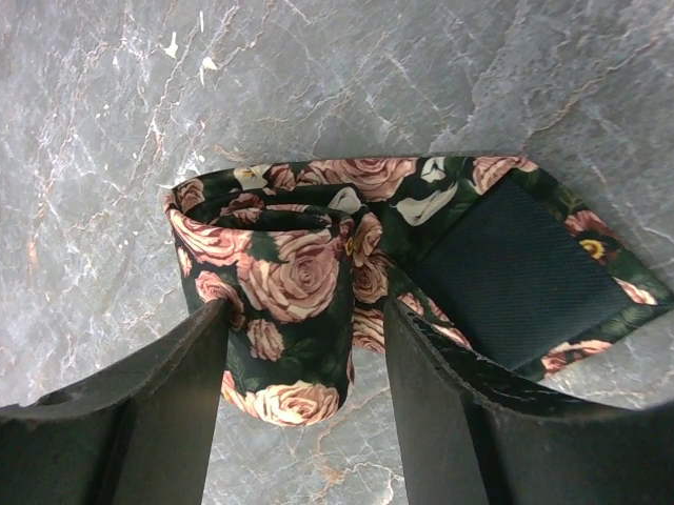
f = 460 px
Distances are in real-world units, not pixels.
### Distance, the spot at [544, 172] to the spot at [352, 71]? Tell me briefly.
approx 74 millimeters

### Distance, the spot at [230, 480] to the spot at [587, 85]? Tell me briefly.
approx 266 millimeters

### Distance, the spot at [88, 40] to the spot at [193, 297]? Tell me briefly.
approx 177 millimeters

### If I'm looking through this camera, how far away is the spot at [619, 329]? Tell me briefly.
It's about 133 millimeters away.

### In this picture, how far from the camera is the spot at [193, 297]? Tell me briefly.
151 millimeters.

### Find the depth of the spot at [88, 40]. Tell me briefly.
It's about 236 millimeters away.

